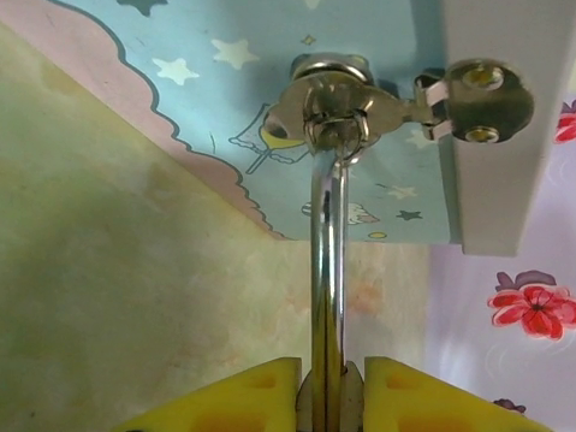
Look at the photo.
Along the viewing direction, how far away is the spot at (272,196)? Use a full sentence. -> Seen from the camera, the spot at (272,196) lies at a depth of 119 millimetres.
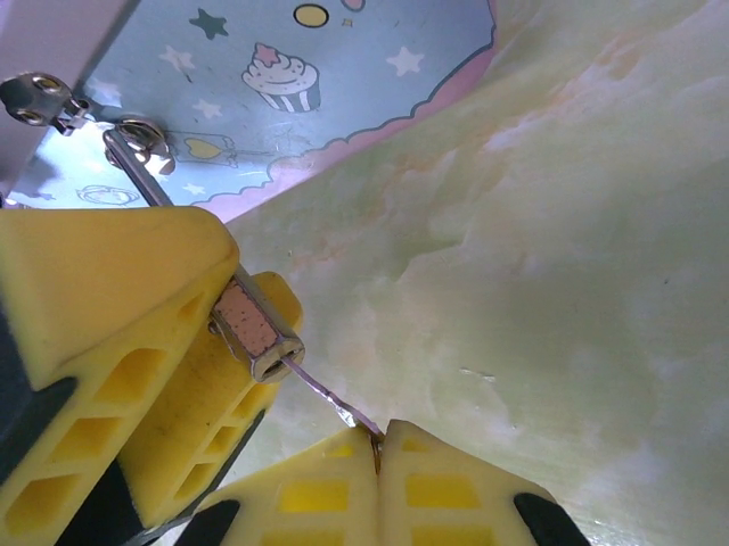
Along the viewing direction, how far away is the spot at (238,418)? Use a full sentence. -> Seen from the camera, the spot at (238,418) lies at a depth of 114 millimetres.
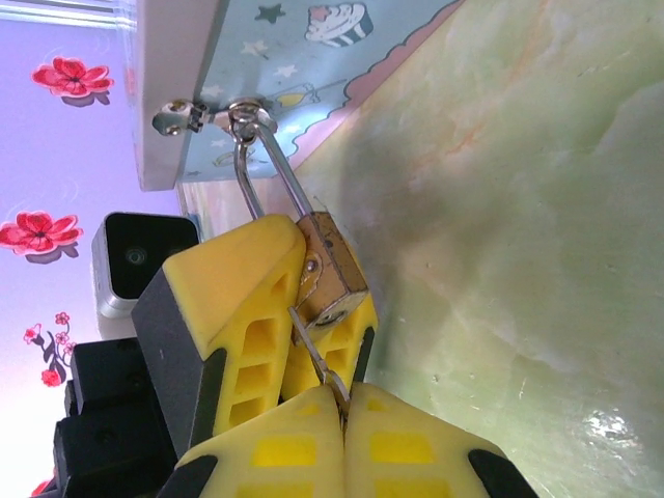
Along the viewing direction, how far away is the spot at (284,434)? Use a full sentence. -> Seen from the camera, the spot at (284,434) lies at a depth of 71 millimetres.
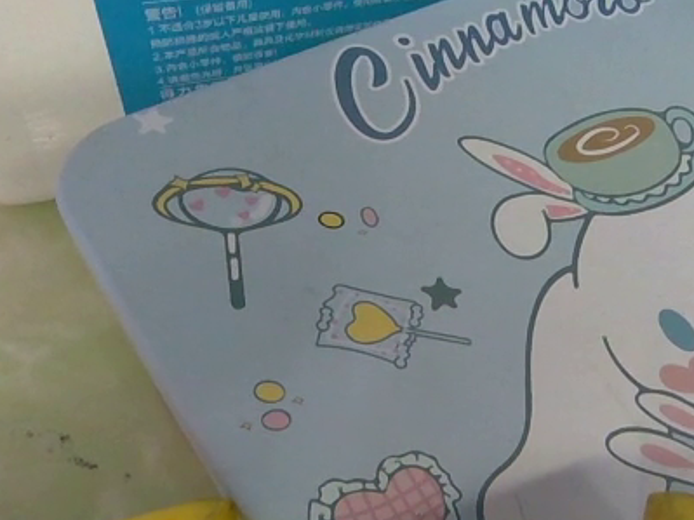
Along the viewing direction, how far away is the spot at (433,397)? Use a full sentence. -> Seen from the camera, the spot at (433,397) lies at a depth of 97 millimetres.
